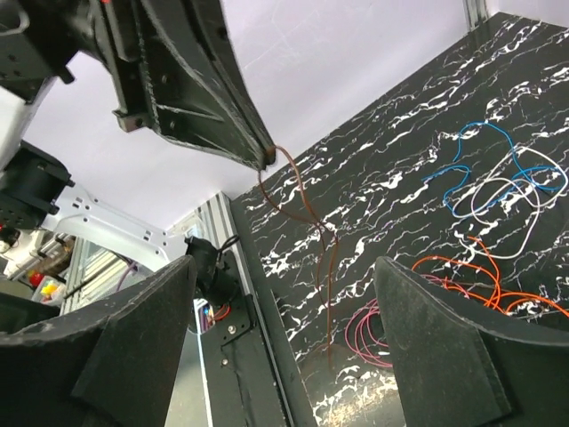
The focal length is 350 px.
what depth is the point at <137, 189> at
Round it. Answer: around 82 centimetres
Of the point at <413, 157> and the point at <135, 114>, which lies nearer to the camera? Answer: the point at <135, 114>
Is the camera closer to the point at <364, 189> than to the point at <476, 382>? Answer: no
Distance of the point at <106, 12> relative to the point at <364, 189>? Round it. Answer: around 53 centimetres
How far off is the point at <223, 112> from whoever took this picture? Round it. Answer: around 20 centimetres
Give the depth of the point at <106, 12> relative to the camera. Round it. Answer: around 19 centimetres
